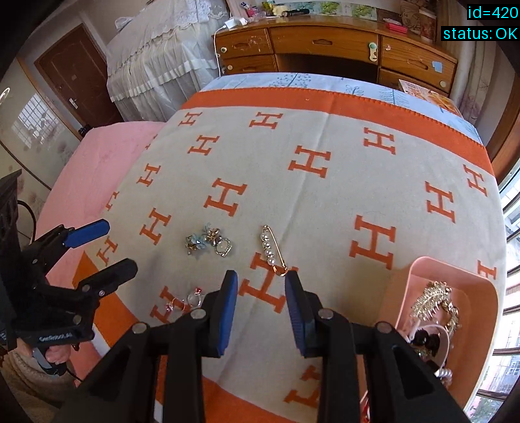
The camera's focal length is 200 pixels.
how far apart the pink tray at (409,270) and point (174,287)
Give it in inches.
8.8
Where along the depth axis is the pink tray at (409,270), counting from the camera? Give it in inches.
4.3
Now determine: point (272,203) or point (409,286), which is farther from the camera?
point (272,203)
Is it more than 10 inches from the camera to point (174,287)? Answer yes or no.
no
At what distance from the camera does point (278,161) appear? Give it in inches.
9.3
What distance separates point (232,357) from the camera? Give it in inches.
6.1
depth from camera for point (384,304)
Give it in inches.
5.3
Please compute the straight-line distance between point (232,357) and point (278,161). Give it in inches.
8.8
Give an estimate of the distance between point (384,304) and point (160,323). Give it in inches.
9.0
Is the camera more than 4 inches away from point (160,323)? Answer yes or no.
yes
